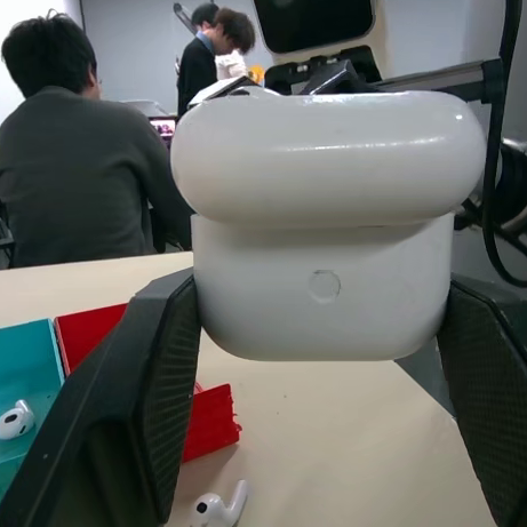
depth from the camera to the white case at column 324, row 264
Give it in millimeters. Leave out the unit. 83
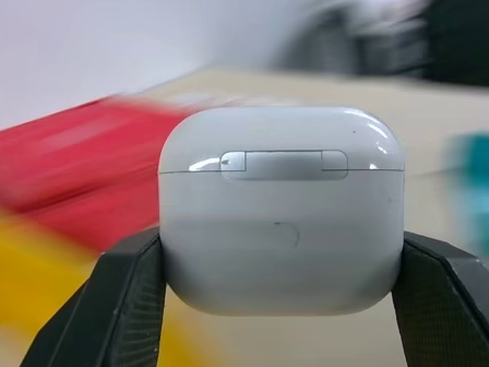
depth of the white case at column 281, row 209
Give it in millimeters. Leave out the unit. 82
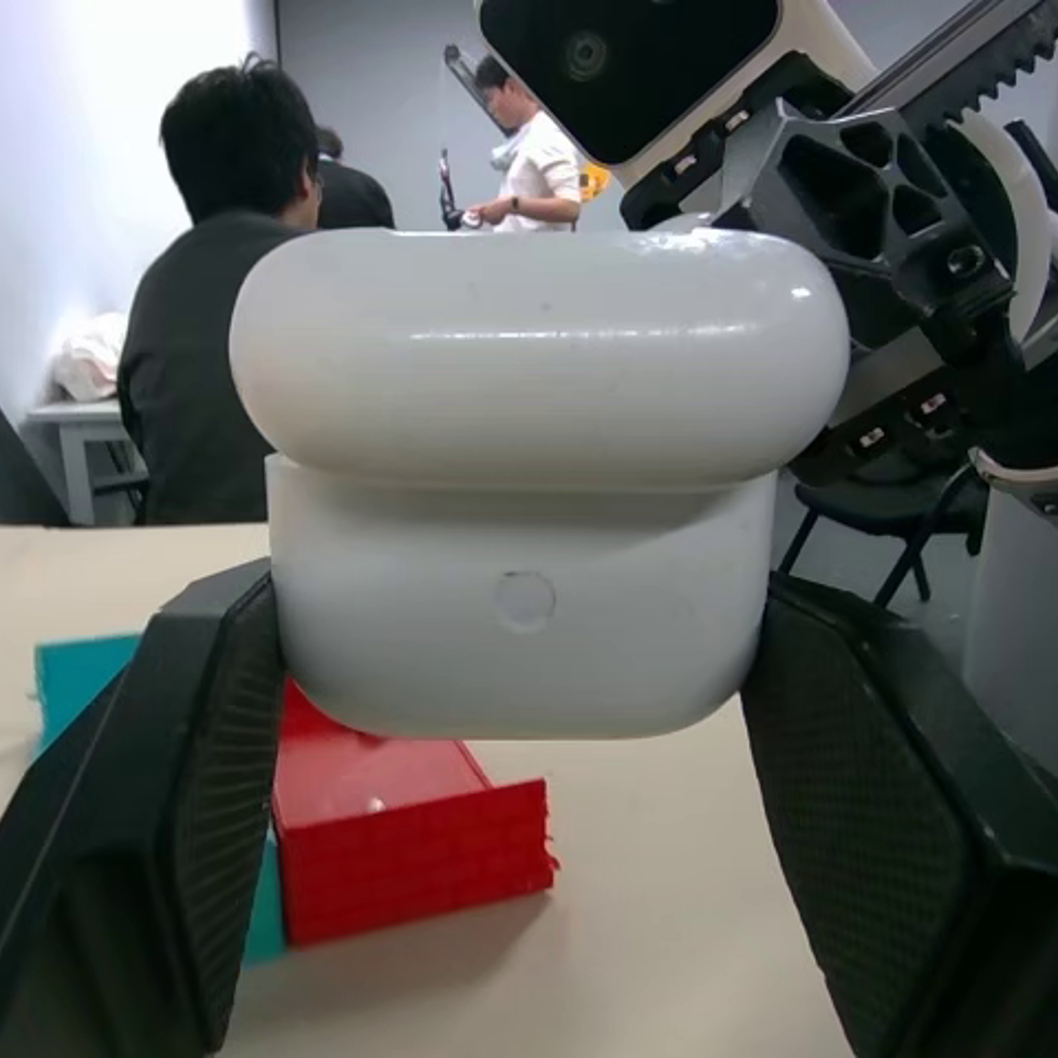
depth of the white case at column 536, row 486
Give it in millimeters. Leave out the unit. 79
